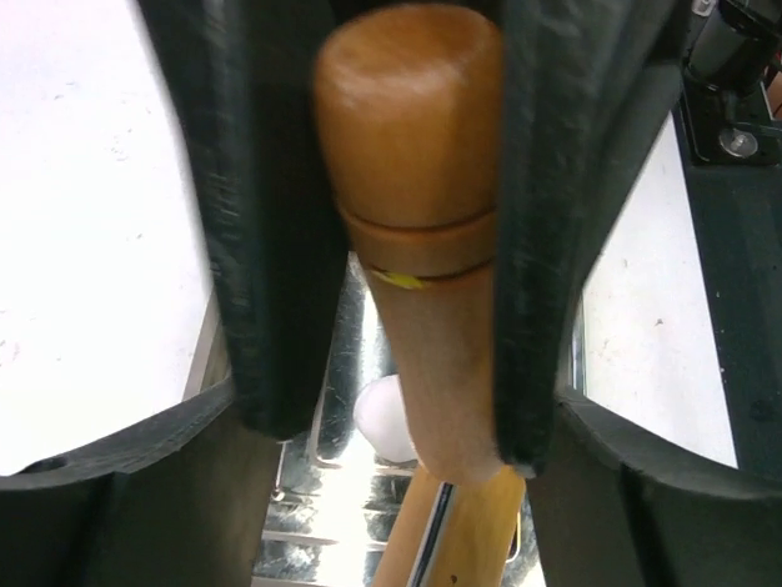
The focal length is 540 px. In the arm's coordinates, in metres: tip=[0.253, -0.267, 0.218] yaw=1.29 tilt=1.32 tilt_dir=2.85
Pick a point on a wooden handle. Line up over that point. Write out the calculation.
Wooden handle: at (407, 69)
Going straight down, the gripper lands at: (399, 367)
Offset right in the picture ≈ 0.004 m
Offset up in the picture ≈ 0.002 m
Picture right, in the arm's axes = (cos(yaw), sin(yaw)) = (cos(1.29), sin(1.29)) = (0.277, 0.961)
Picture up, in the arm's axes = (-sin(yaw), cos(yaw)) = (-0.961, 0.277)
Move = offset right × picture right + offset up × picture up = 0.004 × (0.277, 0.961) + 0.002 × (-0.961, 0.277) = (-0.001, 0.004) m
Goal = tip + move = (0.253, -0.267) + (-0.001, 0.004) = (0.252, -0.263) m
Distance to move = √((-0.001)² + 0.004²) = 0.004 m
Lined up already (within 0.02 m)? 0.004 < 0.02, so yes
